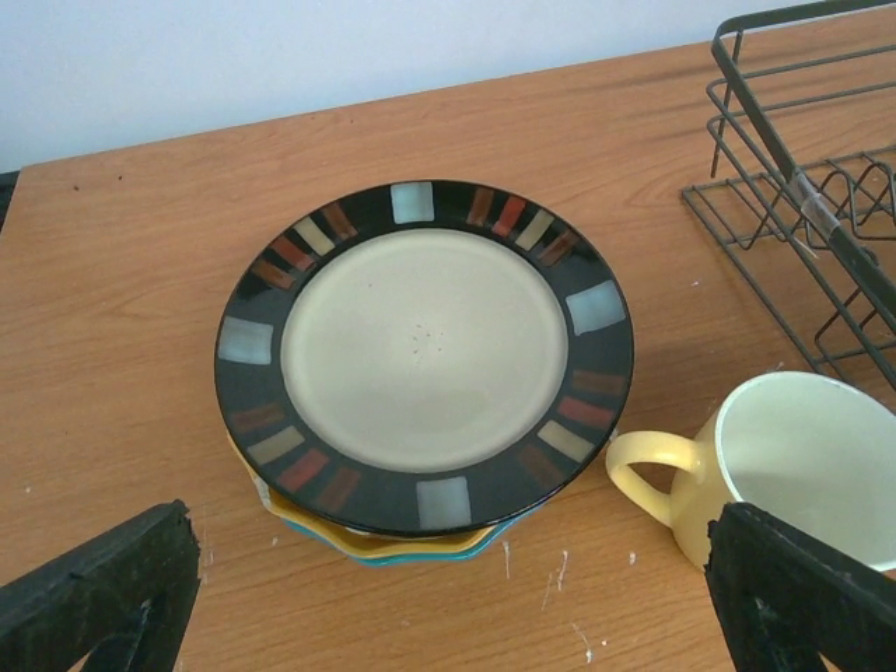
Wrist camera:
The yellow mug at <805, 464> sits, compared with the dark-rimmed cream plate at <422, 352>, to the right in the photo.
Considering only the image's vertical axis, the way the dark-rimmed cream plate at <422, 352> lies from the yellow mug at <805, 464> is up.
